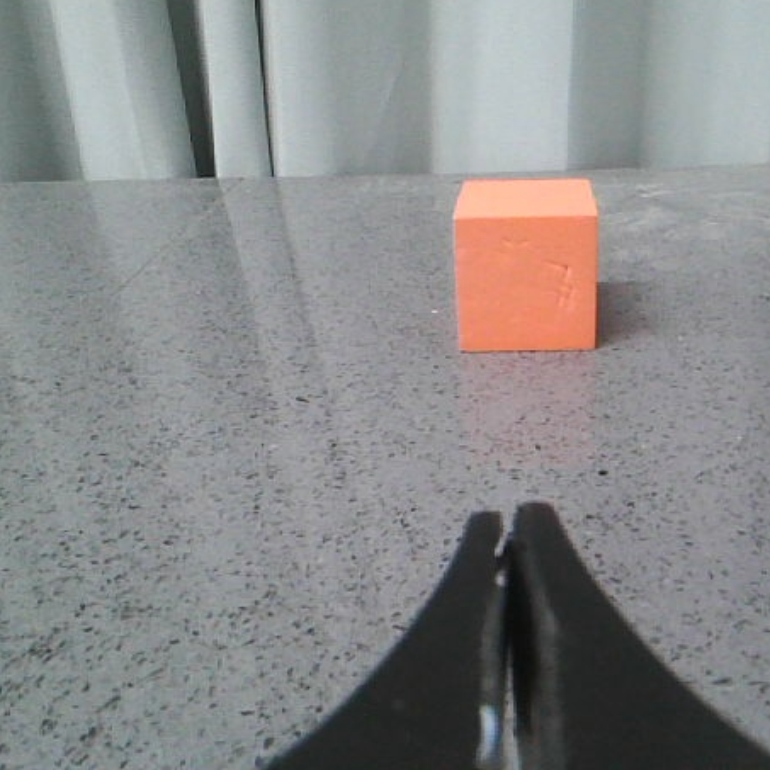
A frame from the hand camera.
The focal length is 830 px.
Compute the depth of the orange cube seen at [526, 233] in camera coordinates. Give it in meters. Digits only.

0.343

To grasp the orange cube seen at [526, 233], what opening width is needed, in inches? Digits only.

2.3

